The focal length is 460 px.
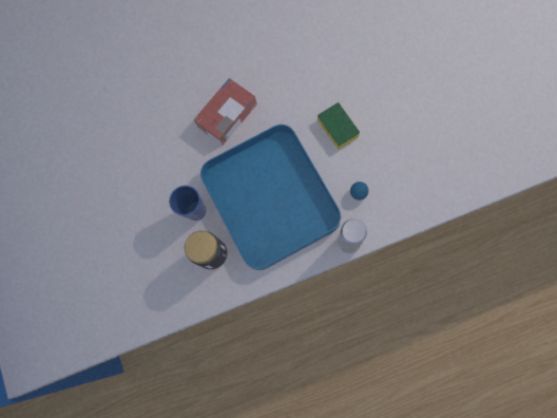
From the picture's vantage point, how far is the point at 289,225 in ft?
3.480

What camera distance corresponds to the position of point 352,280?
1.628 m

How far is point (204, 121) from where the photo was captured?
1.091 meters

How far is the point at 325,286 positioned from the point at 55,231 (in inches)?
35.18

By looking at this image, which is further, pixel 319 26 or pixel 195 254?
pixel 319 26

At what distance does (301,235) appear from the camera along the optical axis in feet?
3.454

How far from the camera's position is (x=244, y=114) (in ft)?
3.648

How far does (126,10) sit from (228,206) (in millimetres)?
595

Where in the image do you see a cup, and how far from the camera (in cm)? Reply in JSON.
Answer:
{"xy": [187, 203], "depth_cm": 107.5}

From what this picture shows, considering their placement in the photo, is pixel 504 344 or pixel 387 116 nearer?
pixel 387 116

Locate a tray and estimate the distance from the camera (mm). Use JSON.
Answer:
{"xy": [270, 196], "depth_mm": 1080}

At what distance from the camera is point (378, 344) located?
5.151ft

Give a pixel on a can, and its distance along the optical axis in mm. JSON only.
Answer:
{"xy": [351, 235], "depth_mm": 912}

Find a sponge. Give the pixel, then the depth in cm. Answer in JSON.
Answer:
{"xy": [338, 126], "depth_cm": 107.8}

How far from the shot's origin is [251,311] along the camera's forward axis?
5.352ft

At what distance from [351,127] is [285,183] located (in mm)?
201

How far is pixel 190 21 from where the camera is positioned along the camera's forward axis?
47.55 inches

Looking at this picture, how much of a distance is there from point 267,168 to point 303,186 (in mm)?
96

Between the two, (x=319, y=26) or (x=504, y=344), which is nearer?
(x=319, y=26)

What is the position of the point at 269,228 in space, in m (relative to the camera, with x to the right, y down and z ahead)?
(-0.020, 0.045, 1.063)

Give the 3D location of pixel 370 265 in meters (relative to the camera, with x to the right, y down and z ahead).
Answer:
(0.330, 0.202, 1.635)
